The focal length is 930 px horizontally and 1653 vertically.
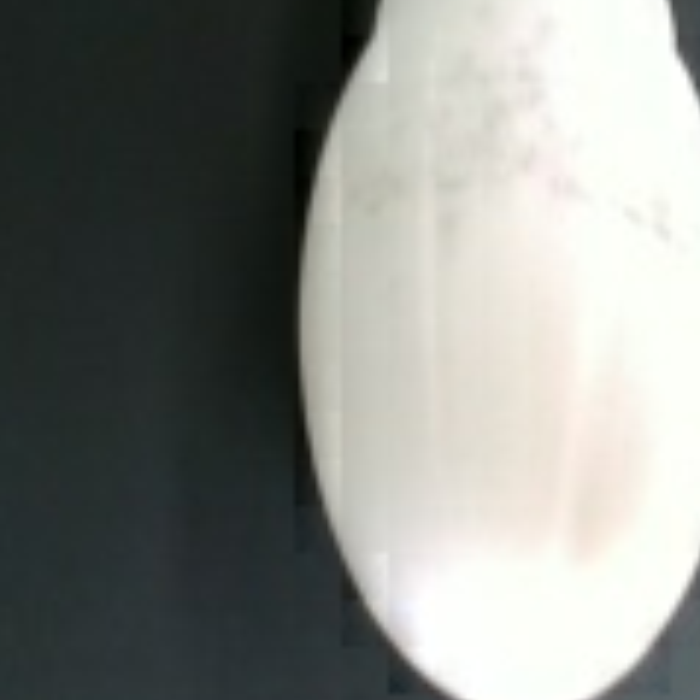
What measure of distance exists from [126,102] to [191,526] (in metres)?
0.046

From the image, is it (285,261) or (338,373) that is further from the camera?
(285,261)

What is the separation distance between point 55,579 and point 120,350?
2.4 centimetres

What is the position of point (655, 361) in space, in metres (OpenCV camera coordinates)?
(0.036, 0.001, 0.109)

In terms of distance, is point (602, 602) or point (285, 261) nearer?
point (602, 602)

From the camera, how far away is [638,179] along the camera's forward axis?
10.8cm

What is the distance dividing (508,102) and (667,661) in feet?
0.246

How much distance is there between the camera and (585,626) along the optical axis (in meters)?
0.115

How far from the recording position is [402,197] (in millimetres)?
111

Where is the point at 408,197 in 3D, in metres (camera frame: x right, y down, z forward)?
(0.007, -0.010, 0.111)

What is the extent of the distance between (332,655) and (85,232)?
61 mm

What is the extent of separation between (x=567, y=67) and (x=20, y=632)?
0.103 m

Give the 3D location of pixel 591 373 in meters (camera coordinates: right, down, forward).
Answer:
(0.028, 0.002, 0.108)

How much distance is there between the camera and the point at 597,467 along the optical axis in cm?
11.1

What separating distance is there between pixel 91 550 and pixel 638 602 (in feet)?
0.296

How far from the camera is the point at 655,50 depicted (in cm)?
11.8

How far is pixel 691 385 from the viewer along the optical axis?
11.3cm

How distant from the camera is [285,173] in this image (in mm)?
169

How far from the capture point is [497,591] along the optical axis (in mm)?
114

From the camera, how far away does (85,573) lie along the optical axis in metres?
0.157

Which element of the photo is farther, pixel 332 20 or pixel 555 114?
pixel 332 20
